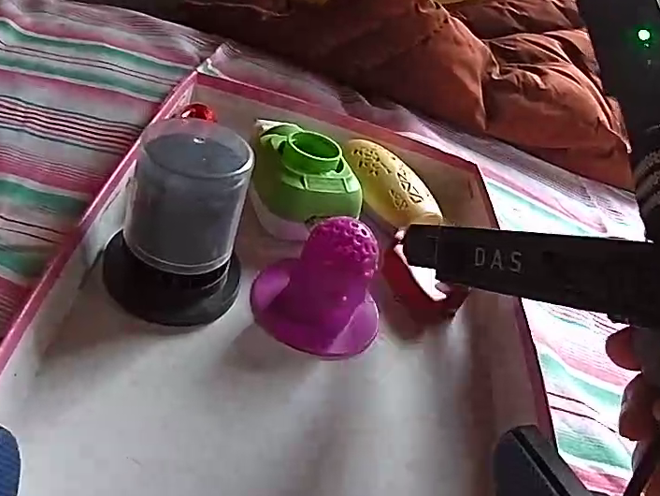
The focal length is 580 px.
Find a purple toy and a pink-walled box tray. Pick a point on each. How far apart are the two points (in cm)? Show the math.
Purple toy: pixel (313, 304), depth ≈ 23.0 cm
Pink-walled box tray: pixel (224, 494), depth ≈ 17.5 cm
Offset across the image ≈ 6.7 cm
Depth offset = 23.0 − 17.5 = 5.5 cm
Distance = √(offset across the image² + depth offset²) = √(6.7² + 5.5²) = 8.7 cm
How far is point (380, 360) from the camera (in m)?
0.23
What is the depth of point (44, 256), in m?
0.24
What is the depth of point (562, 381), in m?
0.25
